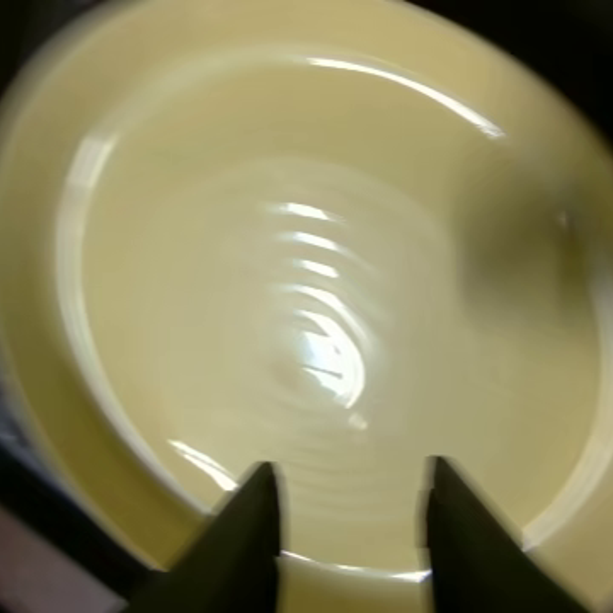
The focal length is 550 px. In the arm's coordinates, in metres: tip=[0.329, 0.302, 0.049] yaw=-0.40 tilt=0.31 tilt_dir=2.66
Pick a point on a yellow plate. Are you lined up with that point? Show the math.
Yellow plate: pixel (326, 271)
Where the gripper would land: (409, 355)
Offset right in the image ≈ -0.023 m
Offset up in the image ≈ 0.021 m
Image right, in the arm's axes = (cos(yaw), sin(yaw)) = (cos(-0.40), sin(-0.40)) = (0.921, -0.389)
Image up, in the arm's axes = (-sin(yaw), cos(yaw)) = (0.389, 0.921)
Move = offset right × image right + offset up × image up = -0.023 × (0.921, -0.389) + 0.021 × (0.389, 0.921) = (-0.013, 0.028) m
New position = tip + move = (0.329, 0.302) + (-0.013, 0.028) = (0.316, 0.330) m
Length of the move = √((-0.013)² + 0.028²) = 0.031 m
Lined up (within 0.02 m)? 0.031 ≥ 0.02, so no
